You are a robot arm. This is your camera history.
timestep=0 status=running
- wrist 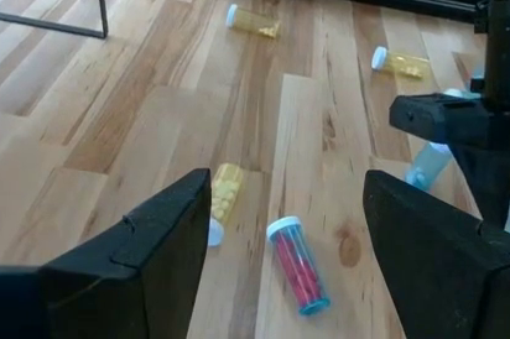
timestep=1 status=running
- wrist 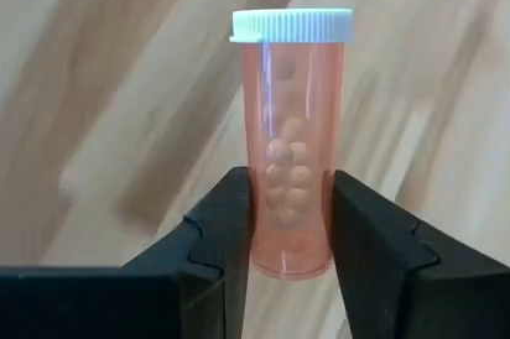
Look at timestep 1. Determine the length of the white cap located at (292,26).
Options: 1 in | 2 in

1 in

